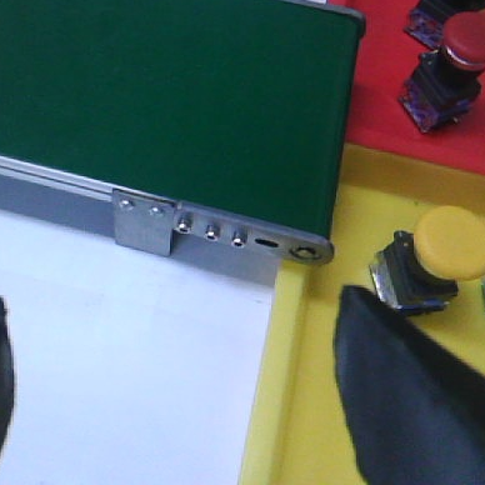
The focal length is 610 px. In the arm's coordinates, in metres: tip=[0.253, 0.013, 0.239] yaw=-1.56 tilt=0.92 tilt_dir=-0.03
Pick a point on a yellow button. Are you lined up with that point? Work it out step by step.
Yellow button: at (455, 248)
Where the gripper would land if lowered vertically: (160, 477)
Error right in the image ~ 0.139 m
Error up in the image ~ 0.091 m
Image right, in the arm's axes = (cos(yaw), sin(yaw)) = (cos(-1.56), sin(-1.56)) = (0.011, -1.000)
Image up, in the arm's axes = (-sin(yaw), cos(yaw)) = (1.000, 0.011)
Move = error right * image right + error up * image up = 0.139 * (0.011, -1.000) + 0.091 * (1.000, 0.011) = (0.093, -0.138) m
New position = tip + move = (0.253, 0.013) + (0.093, -0.138) = (0.346, -0.125) m
Length of the move = sqrt(0.093**2 + (-0.138)**2) = 0.166 m
Lined up (within 0.02 m)? 0.166 >= 0.02, so no
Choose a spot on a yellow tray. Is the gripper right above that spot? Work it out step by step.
Yellow tray: at (296, 444)
Where the gripper would land if lowered vertically: (160, 477)
Error right in the image ~ 0.069 m
Error up in the image ~ 0.015 m
Image right, in the arm's axes = (cos(yaw), sin(yaw)) = (cos(-1.56), sin(-1.56)) = (0.011, -1.000)
Image up, in the arm's axes = (-sin(yaw), cos(yaw)) = (1.000, 0.011)
Move = error right * image right + error up * image up = 0.069 * (0.011, -1.000) + 0.015 * (1.000, 0.011) = (0.016, -0.069) m
New position = tip + move = (0.253, 0.013) + (0.016, -0.069) = (0.269, -0.056) m
Length of the move = sqrt(0.016**2 + (-0.069)**2) = 0.071 m
Lined up (within 0.02 m)? 0.071 >= 0.02, so no
